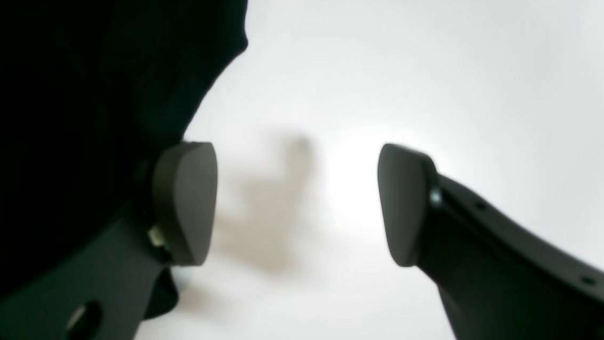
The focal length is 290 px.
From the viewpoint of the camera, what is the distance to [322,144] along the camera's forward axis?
152mm

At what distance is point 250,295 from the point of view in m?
0.156

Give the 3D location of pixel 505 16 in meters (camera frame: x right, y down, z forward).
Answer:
(0.106, -0.080, 0.156)

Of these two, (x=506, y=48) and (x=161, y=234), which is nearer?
(x=161, y=234)

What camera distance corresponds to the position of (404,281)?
16.5cm

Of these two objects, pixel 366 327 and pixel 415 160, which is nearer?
pixel 415 160

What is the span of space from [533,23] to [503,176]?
8.2 centimetres

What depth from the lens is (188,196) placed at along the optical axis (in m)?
0.084

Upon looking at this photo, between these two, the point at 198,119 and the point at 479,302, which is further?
the point at 198,119

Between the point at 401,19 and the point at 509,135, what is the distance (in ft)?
0.284

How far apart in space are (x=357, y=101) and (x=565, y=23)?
0.397ft

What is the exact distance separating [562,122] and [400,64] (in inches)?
3.92

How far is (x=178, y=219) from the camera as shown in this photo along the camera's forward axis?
0.253ft

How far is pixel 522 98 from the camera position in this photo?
0.161 meters

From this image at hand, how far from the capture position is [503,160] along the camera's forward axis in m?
0.164

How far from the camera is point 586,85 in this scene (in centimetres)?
16.5

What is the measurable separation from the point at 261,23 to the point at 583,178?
20.0 centimetres

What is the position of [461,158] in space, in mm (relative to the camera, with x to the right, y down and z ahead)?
(87, -6, 161)

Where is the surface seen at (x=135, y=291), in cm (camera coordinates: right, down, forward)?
(-4.4, 3.2, 7.5)

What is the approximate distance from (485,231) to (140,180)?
83 millimetres

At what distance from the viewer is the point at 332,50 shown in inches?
5.81
